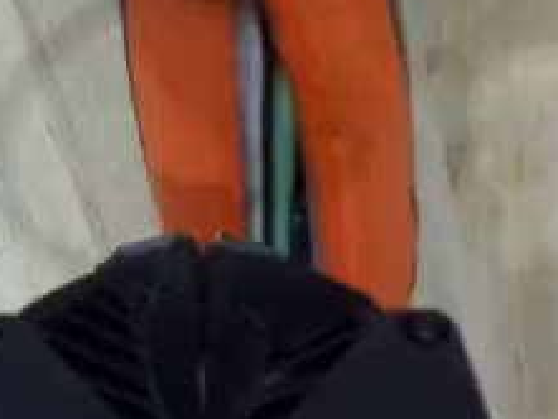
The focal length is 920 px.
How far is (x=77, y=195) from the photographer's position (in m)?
0.349

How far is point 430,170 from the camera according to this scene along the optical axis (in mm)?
344

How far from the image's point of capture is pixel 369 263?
0.821 ft

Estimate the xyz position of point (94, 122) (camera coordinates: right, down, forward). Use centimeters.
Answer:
(-6.9, -3.2, 33.9)

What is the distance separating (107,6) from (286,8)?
0.384 feet

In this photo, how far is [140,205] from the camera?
0.350 metres

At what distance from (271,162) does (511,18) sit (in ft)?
0.420

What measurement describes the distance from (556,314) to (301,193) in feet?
0.523

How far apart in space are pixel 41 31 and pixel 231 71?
0.119 metres

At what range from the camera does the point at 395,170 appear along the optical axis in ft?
0.852

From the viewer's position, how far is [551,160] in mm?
343

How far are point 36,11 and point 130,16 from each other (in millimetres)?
58

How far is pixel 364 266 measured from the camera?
248 millimetres

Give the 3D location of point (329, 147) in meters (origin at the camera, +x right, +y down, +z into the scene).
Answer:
(0.012, -0.016, 0.238)

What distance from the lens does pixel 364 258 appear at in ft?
0.813

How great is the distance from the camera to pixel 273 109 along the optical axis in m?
0.239

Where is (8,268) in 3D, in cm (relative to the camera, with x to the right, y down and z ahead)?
(-10.8, 2.4, 36.0)
